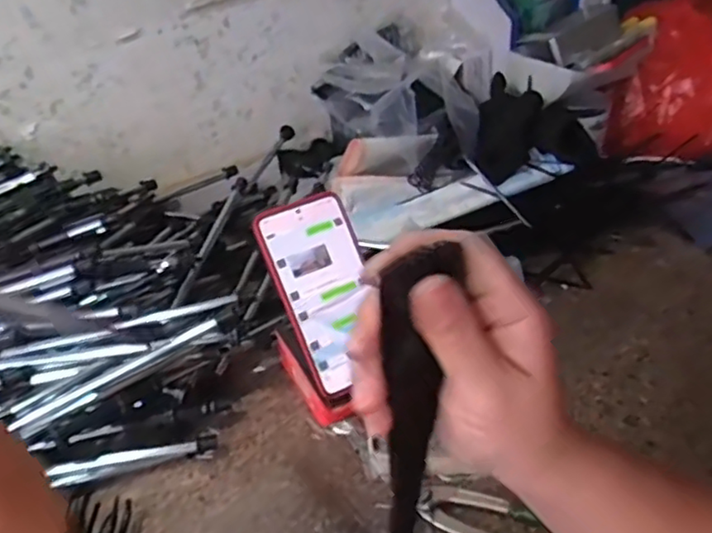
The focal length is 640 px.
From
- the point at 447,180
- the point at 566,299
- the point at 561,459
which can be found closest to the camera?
the point at 561,459

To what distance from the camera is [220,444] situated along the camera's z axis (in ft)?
1.91

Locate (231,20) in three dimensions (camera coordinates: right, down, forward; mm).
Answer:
(-148, -296, 790)

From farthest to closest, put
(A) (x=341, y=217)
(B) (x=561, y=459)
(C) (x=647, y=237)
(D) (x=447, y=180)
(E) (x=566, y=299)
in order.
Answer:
(D) (x=447, y=180), (C) (x=647, y=237), (E) (x=566, y=299), (A) (x=341, y=217), (B) (x=561, y=459)

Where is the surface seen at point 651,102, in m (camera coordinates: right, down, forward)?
(0.423, -0.234, 0.886)

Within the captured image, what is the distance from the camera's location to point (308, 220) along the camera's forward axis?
54.1cm

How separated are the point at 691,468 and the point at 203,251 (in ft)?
1.64

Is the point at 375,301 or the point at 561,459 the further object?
the point at 561,459

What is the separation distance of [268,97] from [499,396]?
2.348 ft

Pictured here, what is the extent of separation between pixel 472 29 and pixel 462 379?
0.79 m

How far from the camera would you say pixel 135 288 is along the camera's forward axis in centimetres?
64.3

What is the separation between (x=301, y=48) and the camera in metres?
0.86

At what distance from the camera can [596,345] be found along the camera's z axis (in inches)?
24.52

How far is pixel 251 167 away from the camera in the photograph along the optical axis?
891 millimetres

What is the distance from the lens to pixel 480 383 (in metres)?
0.23

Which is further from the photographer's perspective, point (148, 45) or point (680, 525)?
point (148, 45)

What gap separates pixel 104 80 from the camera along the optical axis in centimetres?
74.9

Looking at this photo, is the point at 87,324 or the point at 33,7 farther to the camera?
the point at 33,7

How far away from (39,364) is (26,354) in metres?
0.01

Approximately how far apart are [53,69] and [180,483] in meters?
0.46

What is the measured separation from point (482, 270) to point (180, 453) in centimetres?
41.7

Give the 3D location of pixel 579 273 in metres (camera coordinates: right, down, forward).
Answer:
(0.254, 0.008, 0.706)

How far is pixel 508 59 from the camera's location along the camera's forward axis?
86.7 centimetres
